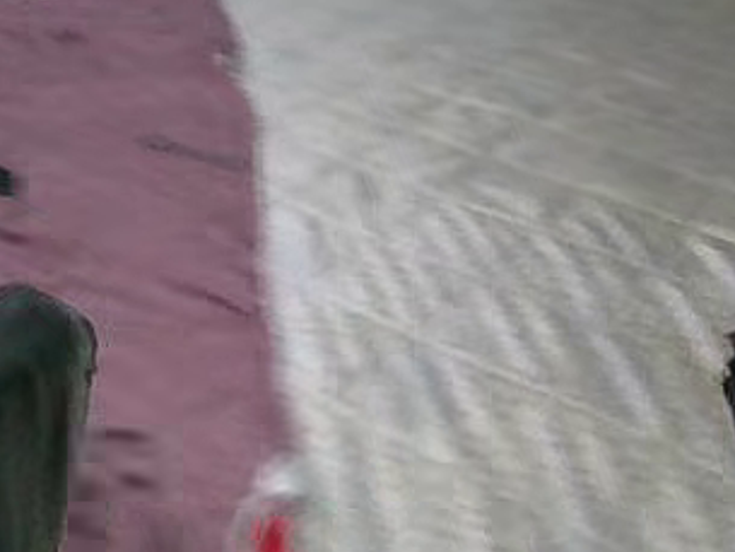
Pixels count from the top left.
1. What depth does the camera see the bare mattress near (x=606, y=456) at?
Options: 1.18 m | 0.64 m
0.64 m
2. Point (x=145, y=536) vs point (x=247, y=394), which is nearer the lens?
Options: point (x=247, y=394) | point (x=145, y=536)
point (x=145, y=536)
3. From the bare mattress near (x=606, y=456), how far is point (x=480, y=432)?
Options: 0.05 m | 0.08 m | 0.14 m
0.08 m
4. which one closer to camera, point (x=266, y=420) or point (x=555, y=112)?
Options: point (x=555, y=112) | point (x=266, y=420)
point (x=266, y=420)
